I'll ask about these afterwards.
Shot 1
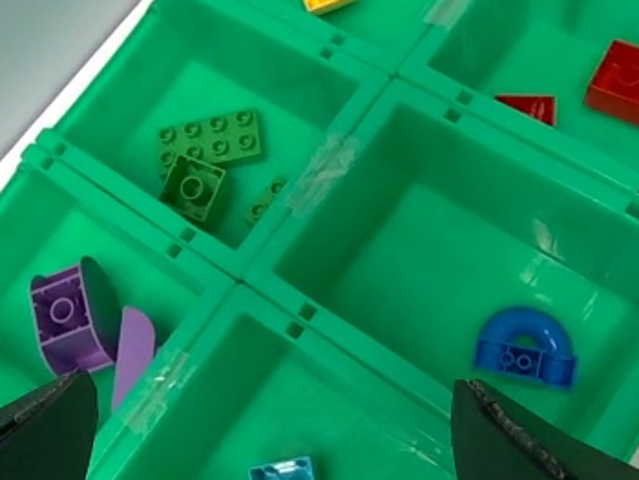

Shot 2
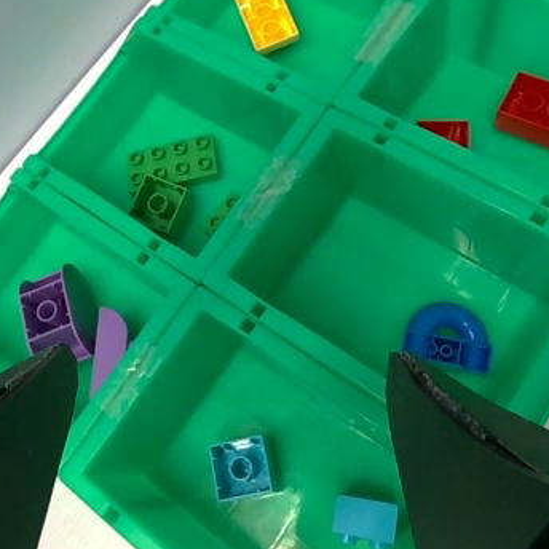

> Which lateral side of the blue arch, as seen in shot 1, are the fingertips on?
left
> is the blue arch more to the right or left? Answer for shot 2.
right
